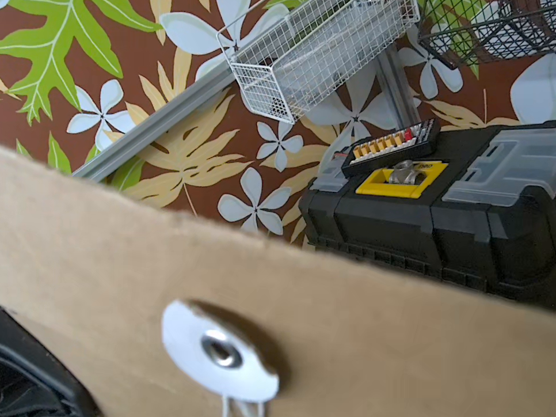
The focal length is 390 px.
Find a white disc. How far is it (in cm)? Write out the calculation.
Pixel: (208, 347)
Edge pixels: (162, 323), (276, 393)
Apparent size = sqrt((276 - 162)**2 + (393 - 323)**2) = 134 px
True size ~ 2.7 cm
Distance from the camera = focal length * true size / apparent size = 390 * 2.7 / 134 = 7.9 cm
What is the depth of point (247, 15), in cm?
65.0
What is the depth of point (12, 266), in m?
0.10
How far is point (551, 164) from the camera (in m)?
0.40
